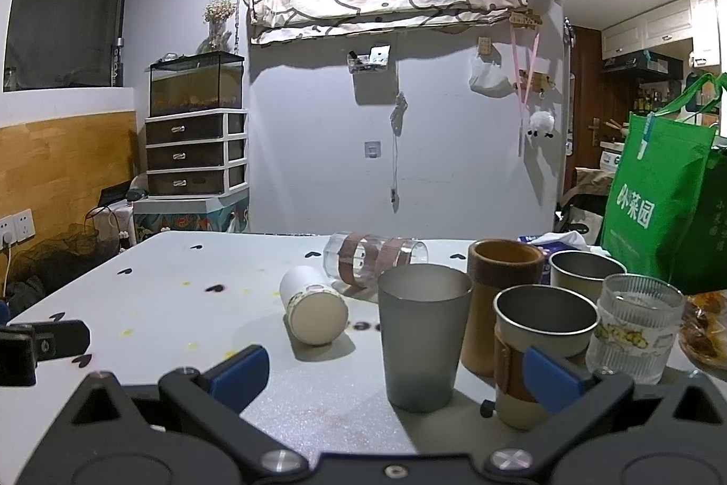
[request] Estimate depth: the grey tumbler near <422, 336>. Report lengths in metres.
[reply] 0.280 m
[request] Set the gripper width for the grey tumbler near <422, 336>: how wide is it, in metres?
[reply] 0.063 m
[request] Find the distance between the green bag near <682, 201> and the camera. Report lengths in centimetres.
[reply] 39.4 cm
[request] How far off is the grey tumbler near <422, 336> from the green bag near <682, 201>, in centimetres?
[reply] 37.5 cm
